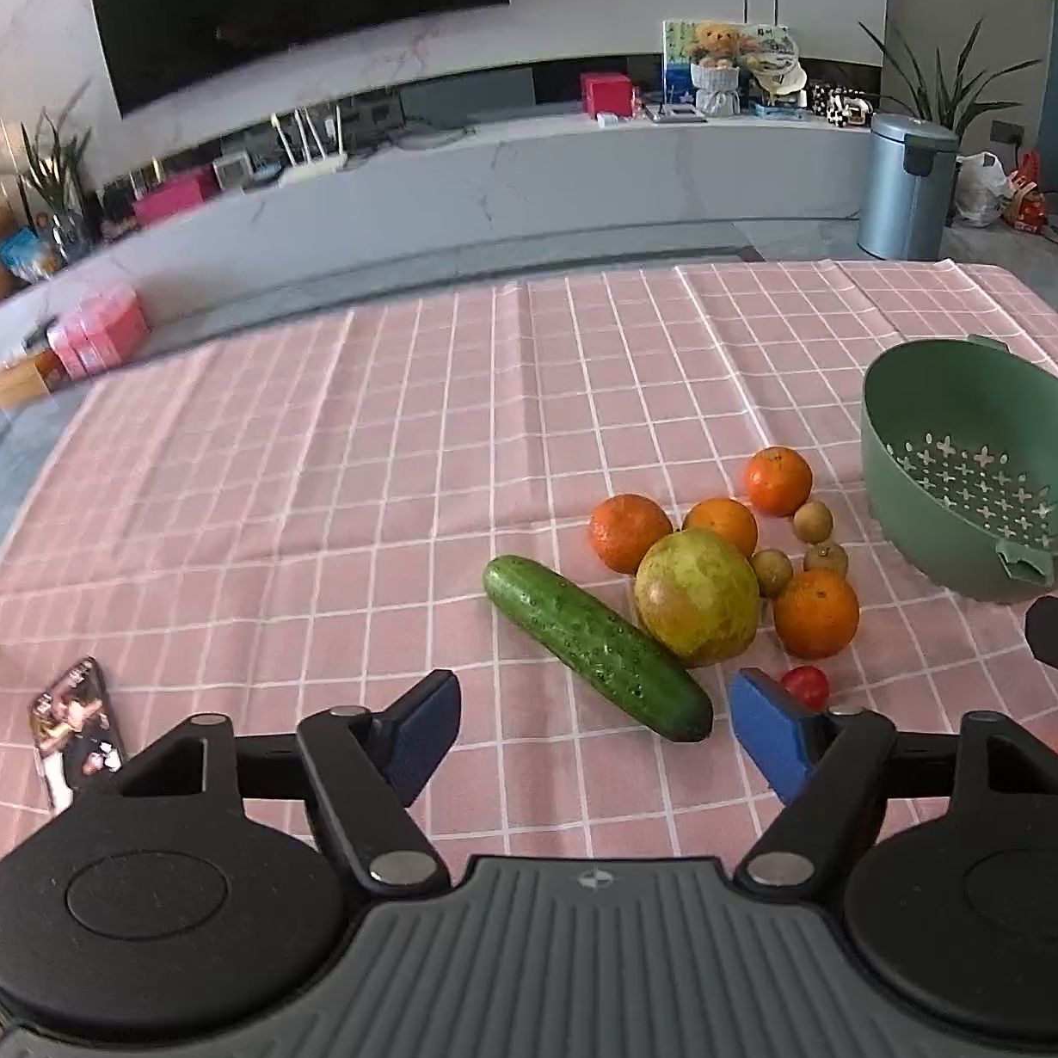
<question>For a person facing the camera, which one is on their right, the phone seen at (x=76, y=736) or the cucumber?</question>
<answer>The phone</answer>
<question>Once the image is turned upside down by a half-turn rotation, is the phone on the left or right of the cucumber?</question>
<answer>Right</answer>
